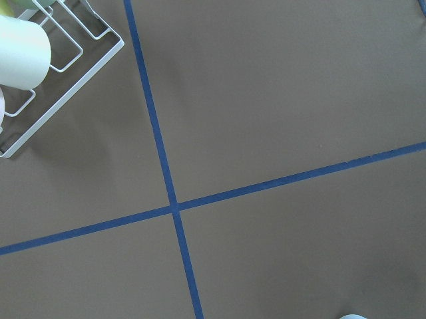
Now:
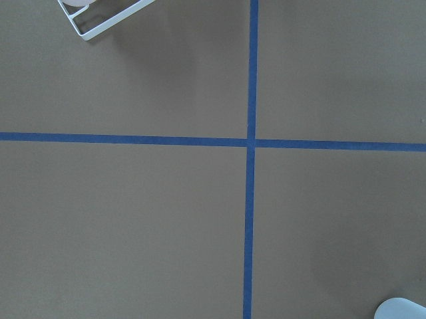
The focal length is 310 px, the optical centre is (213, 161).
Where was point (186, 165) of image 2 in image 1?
[122, 244]
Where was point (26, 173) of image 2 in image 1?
out of view
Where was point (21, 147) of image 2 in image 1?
out of view
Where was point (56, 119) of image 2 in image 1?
out of view
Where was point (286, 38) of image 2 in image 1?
[181, 108]
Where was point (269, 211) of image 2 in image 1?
[207, 266]
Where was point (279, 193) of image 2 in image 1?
[212, 246]
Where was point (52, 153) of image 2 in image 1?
out of view
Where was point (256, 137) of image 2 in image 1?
[178, 202]
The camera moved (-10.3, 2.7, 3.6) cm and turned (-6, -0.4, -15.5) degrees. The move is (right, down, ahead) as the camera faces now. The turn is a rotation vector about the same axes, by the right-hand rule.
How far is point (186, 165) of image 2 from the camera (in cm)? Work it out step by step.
Same point in image 1: (122, 244)
Lens distortion: small
Without the rotation = (122, 244) rotated by (6, 0.4, 15.5) degrees = (112, 184)
Parallax in x = 112 - 186 = -74 px
Pixels from centre = 112 - 213 = -101 px
Depth = (focal length * move right - pixels from centre * move ahead) / parallax = (310 * (-10.3) - (-101) * 3.6) / (-74) = (-3193 - (-363.6)) / (-74) = -2829.4 / (-74) = 38.2 cm
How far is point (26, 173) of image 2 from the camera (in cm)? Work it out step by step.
Same point in image 1: out of view, so can't triangulate
Estimated depth ≈ 38.0 cm
